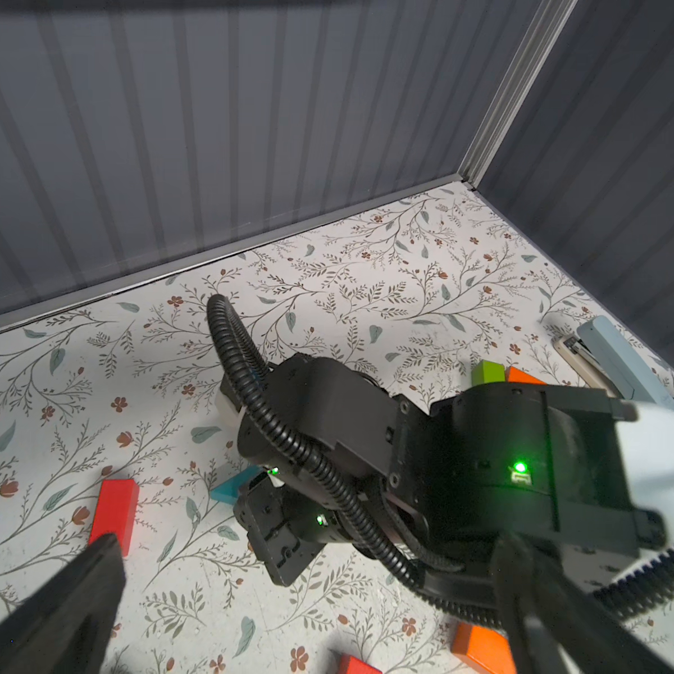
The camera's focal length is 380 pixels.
(1) How far from the camera would you say the small red block near [117, 501] is? Roughly is fine.
Solution: 34 centimeters or so.
(2) Looking at the image, does the small red block near [117, 501] sit to the right of the end effector? Answer yes or no.
Solution: No
